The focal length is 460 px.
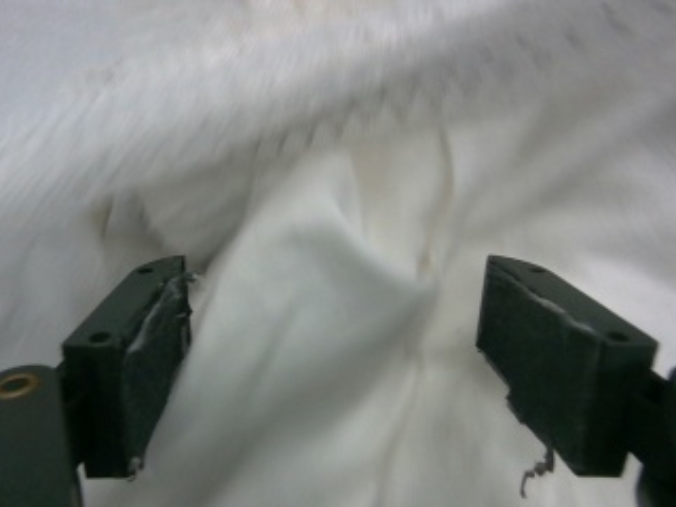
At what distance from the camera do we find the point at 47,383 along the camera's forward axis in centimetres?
6.1

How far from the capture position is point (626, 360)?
68 millimetres

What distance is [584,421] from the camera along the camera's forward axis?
7.0 centimetres

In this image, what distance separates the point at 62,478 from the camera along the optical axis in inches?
1.89

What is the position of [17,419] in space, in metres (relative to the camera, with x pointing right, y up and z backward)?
(-0.041, -0.021, -0.055)

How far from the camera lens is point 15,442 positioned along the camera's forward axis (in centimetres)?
5.1

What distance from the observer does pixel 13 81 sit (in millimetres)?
212

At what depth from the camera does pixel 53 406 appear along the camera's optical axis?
0.189 ft

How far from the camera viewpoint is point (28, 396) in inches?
2.31

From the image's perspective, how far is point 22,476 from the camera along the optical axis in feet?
0.156
